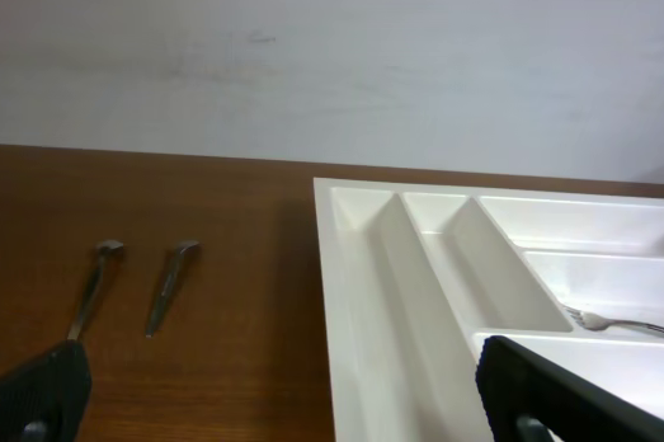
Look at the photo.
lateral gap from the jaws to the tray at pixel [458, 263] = right 0.178 metres
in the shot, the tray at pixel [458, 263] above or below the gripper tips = above
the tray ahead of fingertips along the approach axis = 0.292 metres
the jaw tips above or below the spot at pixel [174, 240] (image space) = below
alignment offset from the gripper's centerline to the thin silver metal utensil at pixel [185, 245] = left 0.103 metres; down 0.141 metres
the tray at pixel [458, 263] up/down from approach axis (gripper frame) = down 0.162 metres
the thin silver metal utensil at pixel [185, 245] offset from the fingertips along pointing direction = 0.291 metres
